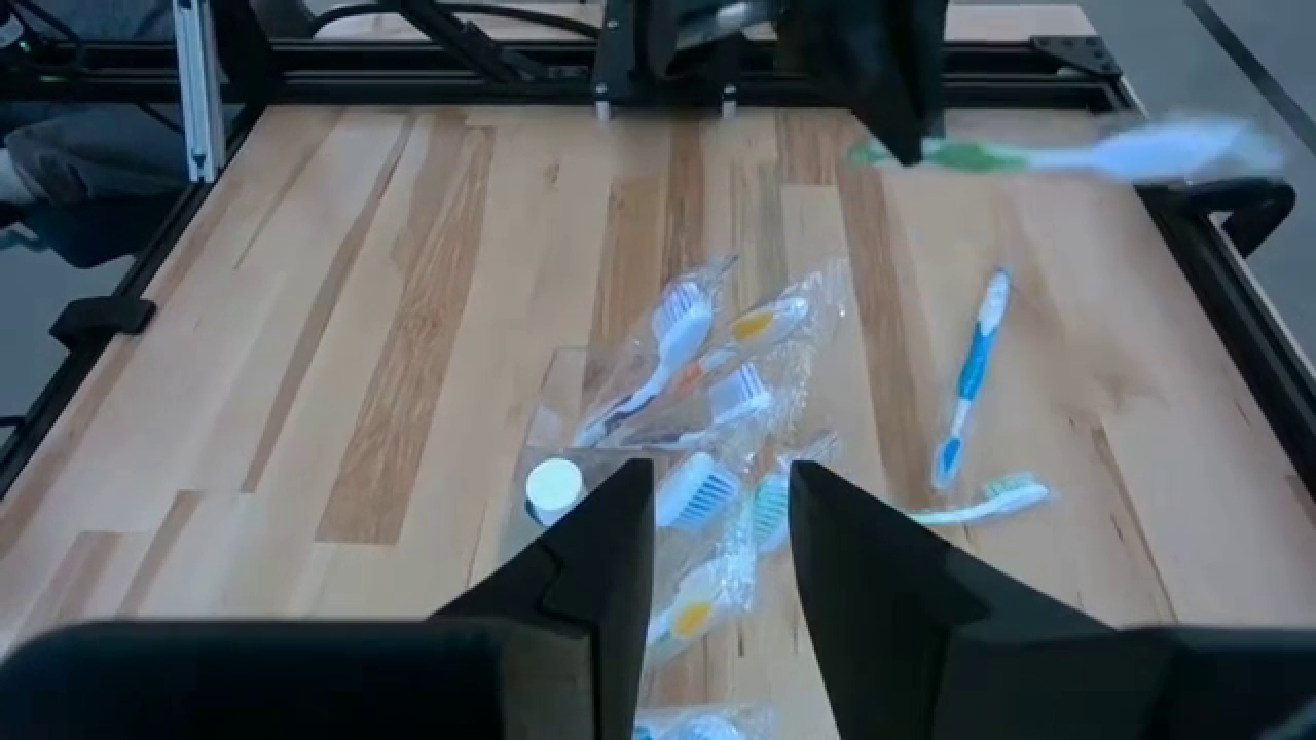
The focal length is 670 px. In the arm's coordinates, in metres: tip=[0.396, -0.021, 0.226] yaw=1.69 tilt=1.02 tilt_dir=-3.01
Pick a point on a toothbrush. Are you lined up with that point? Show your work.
Toothbrush: at (948, 459)
Where the gripper would land, going straight down: (689, 737)
Offset right in the picture ≈ 0.148 m
Offset up in the picture ≈ 0.136 m
Picture right, in the arm's axes = (cos(yaw), sin(yaw)) = (cos(1.69), sin(1.69)) = (-0.119, 0.993)
Picture up, in the arm's axes = (-sin(yaw), cos(yaw)) = (-0.993, -0.119)
Move = offset right · picture right + offset up · picture up = 0.148 · (-0.119, 0.993) + 0.136 · (-0.993, -0.119) = (-0.153, 0.131) m
Goal = tip + move = (0.396, -0.021) + (-0.153, 0.131) = (0.243, 0.110) m
Length of the move = √((-0.153)² + 0.131²) = 0.201 m
Lined up (within 0.02 m)? 0.201 ≥ 0.02, so no
